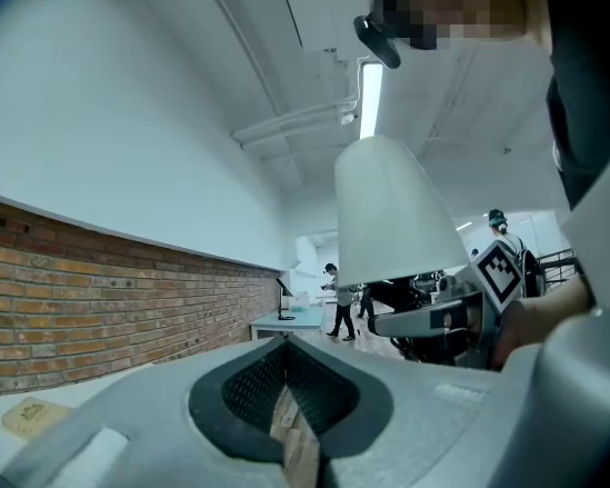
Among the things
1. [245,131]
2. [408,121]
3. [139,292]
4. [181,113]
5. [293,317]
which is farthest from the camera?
[408,121]

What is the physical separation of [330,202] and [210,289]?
2.531m

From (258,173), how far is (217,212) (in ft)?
3.905

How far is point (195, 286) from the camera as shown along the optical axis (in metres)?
1.051

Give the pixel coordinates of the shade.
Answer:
(391,222)

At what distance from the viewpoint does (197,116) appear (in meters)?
1.009

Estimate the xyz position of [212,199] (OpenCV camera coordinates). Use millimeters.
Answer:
(-722, -362, 1196)

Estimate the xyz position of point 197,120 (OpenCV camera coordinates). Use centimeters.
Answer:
(-82.1, -99.7, 101.0)

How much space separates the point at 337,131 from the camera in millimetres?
2053

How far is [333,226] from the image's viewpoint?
299.4 centimetres

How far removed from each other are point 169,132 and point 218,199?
2.049 ft

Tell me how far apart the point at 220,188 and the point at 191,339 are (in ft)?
4.024

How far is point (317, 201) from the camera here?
314.1cm

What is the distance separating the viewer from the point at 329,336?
3.122 m

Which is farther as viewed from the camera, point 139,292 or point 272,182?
point 272,182

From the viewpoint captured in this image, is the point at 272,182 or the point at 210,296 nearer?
the point at 210,296

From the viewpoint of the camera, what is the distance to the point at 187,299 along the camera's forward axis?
955 millimetres

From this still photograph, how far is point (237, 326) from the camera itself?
147.9cm
